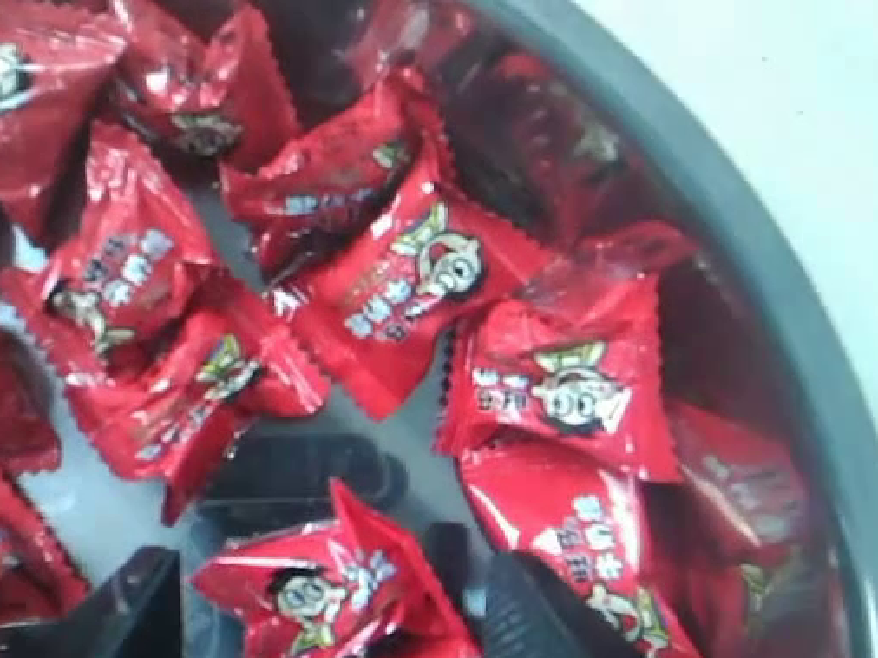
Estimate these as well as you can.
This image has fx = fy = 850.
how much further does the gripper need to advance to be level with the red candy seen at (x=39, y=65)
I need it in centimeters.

3.8 cm

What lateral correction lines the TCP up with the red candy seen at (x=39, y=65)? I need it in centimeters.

4.5 cm left

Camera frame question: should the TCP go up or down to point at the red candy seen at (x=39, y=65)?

up

